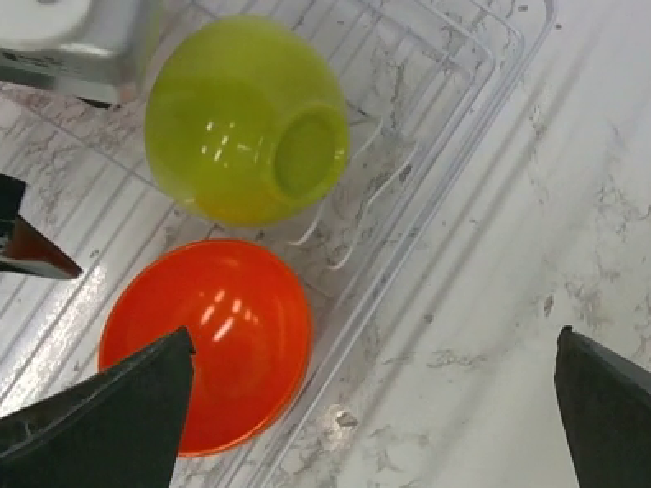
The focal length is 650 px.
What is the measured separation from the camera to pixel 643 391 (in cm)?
10.1

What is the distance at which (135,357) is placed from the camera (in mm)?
132

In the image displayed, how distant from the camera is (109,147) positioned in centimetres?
41.5

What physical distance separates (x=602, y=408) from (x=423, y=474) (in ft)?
1.006

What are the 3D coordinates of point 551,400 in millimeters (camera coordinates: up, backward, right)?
(-102, -407, 148)

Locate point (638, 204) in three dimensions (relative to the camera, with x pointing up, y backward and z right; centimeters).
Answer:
(2.7, -42.3, 21.4)

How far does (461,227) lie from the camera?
0.417 metres

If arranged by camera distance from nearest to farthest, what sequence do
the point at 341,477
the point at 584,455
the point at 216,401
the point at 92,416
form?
1. the point at 92,416
2. the point at 584,455
3. the point at 216,401
4. the point at 341,477

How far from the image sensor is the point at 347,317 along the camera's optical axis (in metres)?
0.408

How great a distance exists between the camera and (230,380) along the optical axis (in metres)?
0.361

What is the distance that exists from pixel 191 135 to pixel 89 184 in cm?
13.2

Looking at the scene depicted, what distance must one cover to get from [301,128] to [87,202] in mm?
172

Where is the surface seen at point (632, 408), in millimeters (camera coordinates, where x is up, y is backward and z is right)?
(-27, -101, 50)

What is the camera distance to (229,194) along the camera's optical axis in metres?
0.322

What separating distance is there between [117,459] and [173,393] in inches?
1.18

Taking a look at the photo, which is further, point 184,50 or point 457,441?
point 457,441

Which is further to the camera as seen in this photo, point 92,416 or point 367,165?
point 367,165

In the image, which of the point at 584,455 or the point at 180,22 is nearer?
the point at 584,455

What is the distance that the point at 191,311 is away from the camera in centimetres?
36.4

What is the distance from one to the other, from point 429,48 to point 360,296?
0.565 ft

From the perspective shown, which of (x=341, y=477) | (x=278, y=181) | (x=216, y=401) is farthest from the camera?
(x=341, y=477)

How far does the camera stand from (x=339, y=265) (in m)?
0.410

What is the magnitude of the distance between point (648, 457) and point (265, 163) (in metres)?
0.237
